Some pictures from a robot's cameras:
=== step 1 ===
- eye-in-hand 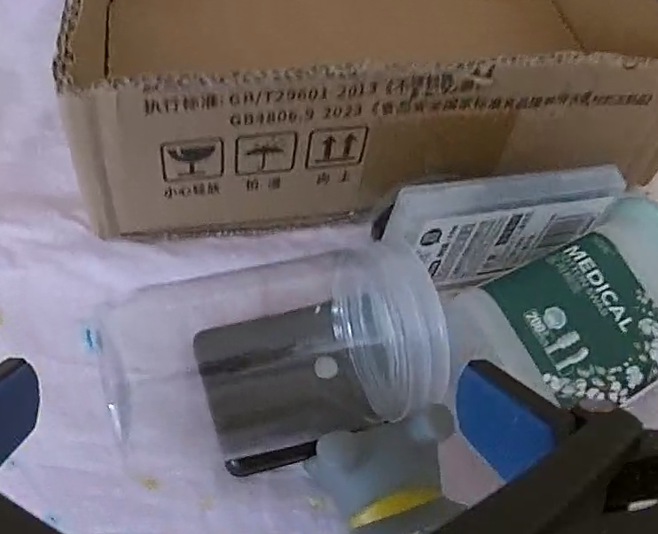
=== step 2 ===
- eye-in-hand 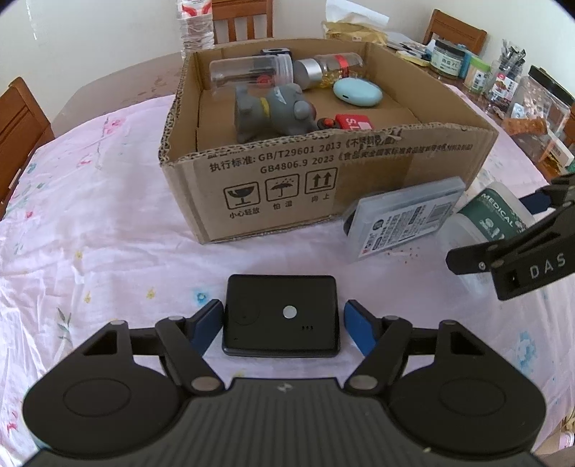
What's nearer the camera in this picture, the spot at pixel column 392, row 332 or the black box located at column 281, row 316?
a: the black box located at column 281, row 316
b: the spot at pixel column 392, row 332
b
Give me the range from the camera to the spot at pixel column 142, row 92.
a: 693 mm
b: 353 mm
b
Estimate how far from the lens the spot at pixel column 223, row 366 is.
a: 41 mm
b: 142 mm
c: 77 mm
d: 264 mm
b
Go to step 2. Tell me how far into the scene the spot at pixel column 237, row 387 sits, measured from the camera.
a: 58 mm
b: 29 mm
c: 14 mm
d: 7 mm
a
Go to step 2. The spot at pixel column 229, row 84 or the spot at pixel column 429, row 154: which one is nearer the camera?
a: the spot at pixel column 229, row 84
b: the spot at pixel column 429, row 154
b
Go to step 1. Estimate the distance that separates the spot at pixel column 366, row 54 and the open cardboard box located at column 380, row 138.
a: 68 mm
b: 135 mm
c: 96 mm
c
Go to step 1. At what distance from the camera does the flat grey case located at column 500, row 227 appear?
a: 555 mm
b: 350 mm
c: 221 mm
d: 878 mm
c
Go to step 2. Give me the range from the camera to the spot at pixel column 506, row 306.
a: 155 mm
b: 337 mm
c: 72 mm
a
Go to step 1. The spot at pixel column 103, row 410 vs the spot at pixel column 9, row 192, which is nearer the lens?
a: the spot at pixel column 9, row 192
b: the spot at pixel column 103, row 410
b
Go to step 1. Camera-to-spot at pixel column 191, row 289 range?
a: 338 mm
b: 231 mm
b
